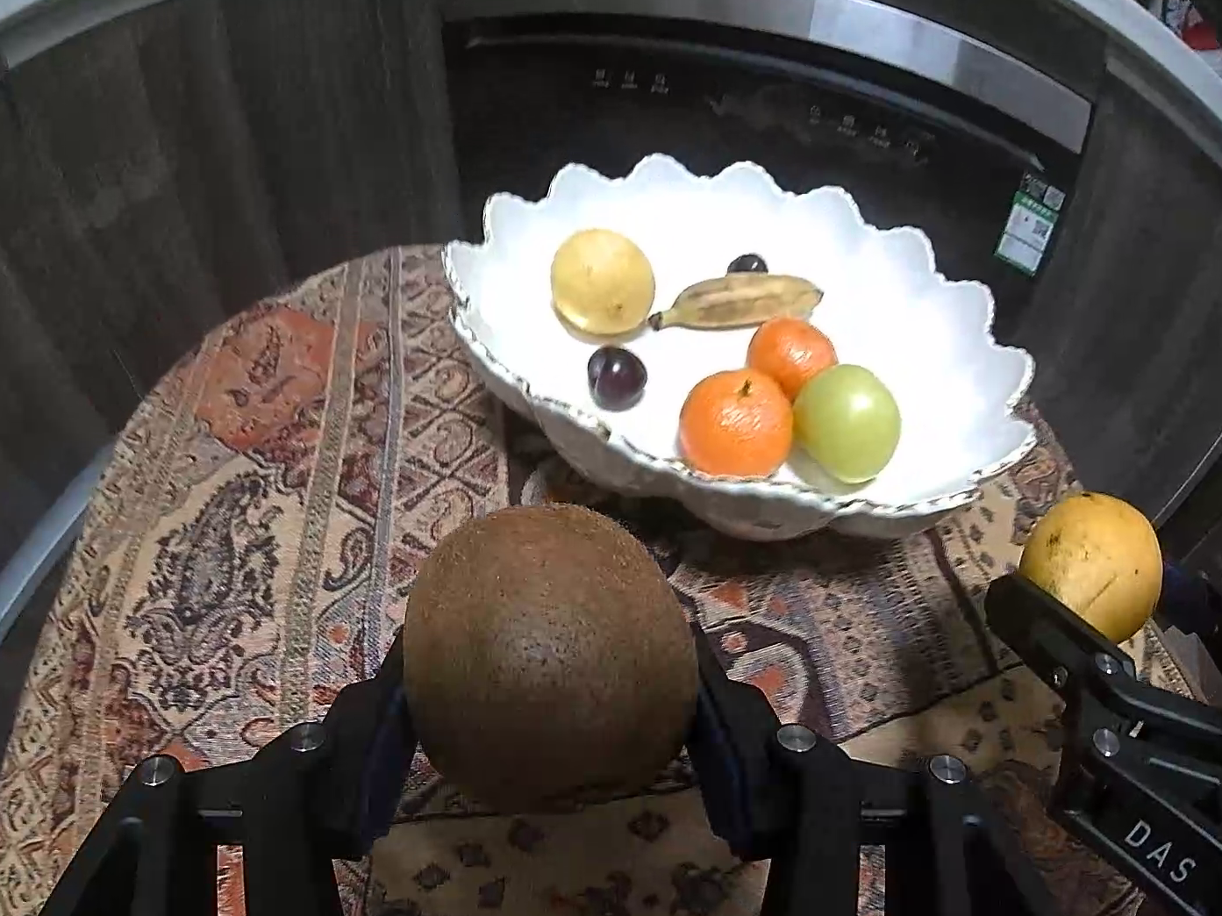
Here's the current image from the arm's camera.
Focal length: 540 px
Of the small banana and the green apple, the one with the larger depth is the small banana.
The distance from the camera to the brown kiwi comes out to 3.2 in.
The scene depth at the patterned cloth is 9.4 in.
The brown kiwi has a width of 2.1 in.
